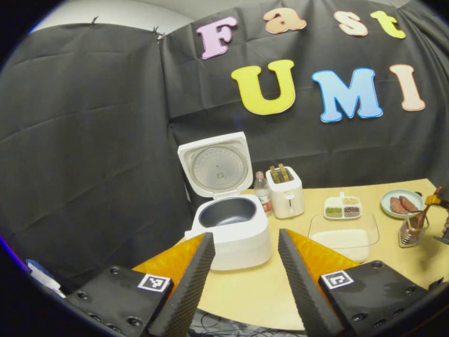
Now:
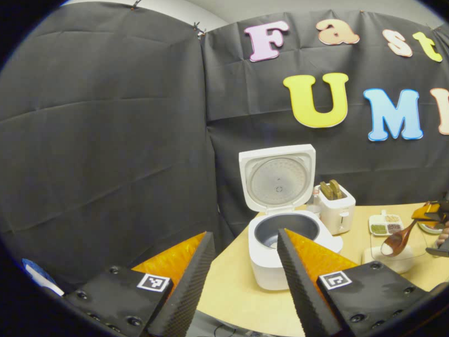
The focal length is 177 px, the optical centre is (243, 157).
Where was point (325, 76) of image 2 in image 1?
[270, 65]
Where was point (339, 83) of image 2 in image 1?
[285, 69]
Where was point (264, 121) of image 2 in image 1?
[218, 113]
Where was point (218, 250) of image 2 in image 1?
hidden
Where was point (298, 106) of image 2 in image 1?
[246, 96]
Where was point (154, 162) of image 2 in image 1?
[122, 162]
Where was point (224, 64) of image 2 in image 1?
[180, 64]
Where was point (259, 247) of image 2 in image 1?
[199, 227]
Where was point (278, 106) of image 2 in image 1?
[230, 98]
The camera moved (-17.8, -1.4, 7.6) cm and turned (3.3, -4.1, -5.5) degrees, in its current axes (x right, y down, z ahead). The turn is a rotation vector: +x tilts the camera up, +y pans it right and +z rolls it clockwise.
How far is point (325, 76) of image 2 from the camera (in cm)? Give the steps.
Same point in image 1: (270, 65)
Lens distortion: too large to triangulate
Depth by eye: about 79.9 cm
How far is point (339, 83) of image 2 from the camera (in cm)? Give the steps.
Same point in image 1: (285, 69)
Lens distortion: too large to triangulate
Depth by eye: about 77.4 cm
